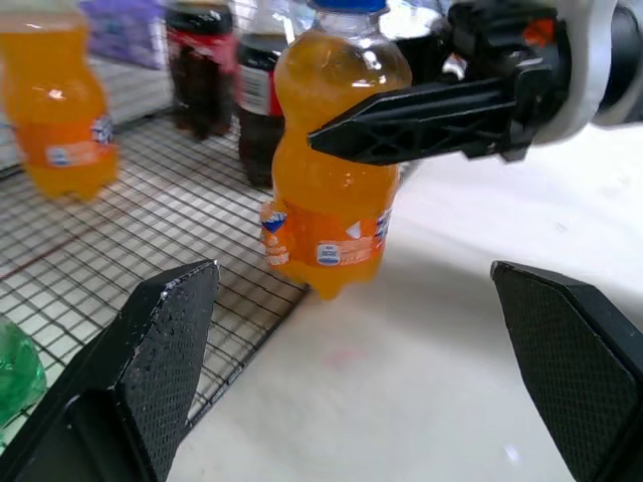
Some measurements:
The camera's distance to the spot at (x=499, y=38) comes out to 145 mm.
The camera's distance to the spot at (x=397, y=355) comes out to 221 mm.
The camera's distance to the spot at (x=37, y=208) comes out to 292 mm.
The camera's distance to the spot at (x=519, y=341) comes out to 90 mm.
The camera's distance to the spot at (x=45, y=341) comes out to 211 mm.
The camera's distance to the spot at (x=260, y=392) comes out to 199 mm.
